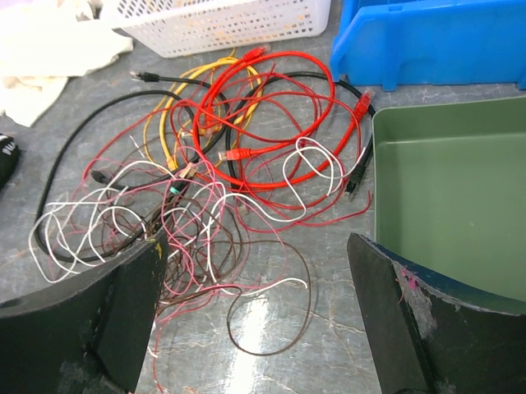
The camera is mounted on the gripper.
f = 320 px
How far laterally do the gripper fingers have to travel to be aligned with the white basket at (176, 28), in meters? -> From here, 0.114 meters left.
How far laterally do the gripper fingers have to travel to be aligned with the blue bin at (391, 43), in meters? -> From here, 0.135 meters right.
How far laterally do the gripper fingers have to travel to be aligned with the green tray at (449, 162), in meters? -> From here, 0.199 meters right.
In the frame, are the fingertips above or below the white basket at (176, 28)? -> The fingertips appear below the white basket at (176, 28) in the frame.
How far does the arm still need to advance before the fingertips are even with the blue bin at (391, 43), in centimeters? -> That'd be 24.6 centimeters.
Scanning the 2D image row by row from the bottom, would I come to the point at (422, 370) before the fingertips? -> Yes.
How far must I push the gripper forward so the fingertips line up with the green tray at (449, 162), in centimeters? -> Approx. 16.0 centimeters.
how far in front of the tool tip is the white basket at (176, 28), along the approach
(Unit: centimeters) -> Looks like 38.6 centimeters.
